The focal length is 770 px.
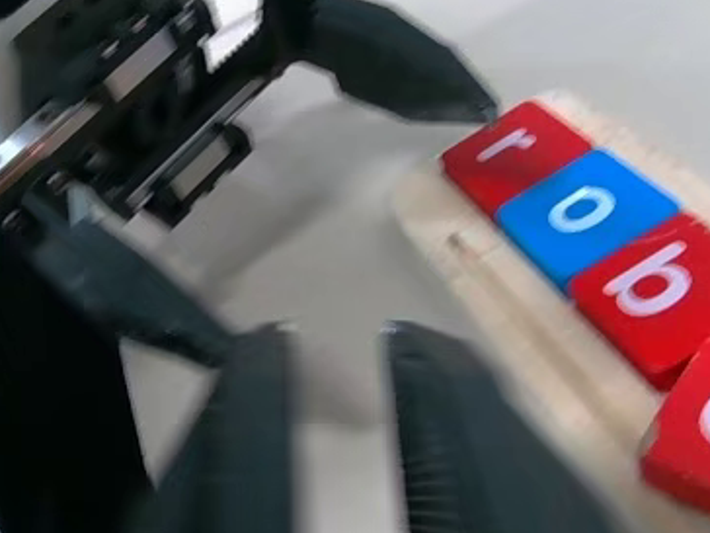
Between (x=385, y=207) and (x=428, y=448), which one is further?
(x=385, y=207)

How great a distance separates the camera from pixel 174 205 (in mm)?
218

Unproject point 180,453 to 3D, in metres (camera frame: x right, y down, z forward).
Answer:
(-0.016, 0.018, 0.071)

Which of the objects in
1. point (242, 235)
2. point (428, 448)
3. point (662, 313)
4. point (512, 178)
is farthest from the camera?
point (242, 235)

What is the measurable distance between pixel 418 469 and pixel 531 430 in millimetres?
12

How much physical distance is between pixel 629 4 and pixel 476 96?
10.4 centimetres

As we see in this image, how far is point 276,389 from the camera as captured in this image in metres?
0.079

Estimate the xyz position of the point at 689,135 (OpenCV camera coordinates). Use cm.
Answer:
(8.3, -3.3, 20.3)

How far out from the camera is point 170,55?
7.51 inches

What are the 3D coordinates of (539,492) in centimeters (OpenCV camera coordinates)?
(1.6, 2.0, 7.1)

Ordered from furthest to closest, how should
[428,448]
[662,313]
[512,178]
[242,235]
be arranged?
[242,235], [512,178], [662,313], [428,448]

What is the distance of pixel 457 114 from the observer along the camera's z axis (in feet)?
0.590

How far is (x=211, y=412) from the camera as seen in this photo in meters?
0.075

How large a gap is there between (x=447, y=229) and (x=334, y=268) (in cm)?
3.5

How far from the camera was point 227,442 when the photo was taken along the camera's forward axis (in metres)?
0.071

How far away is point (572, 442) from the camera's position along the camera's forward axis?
0.514 feet

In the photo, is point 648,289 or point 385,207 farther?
point 385,207

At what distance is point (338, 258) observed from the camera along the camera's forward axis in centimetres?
22.5

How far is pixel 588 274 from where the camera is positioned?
17.3 centimetres

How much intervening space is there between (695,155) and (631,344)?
6.4cm

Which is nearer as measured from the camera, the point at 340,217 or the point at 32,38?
the point at 32,38
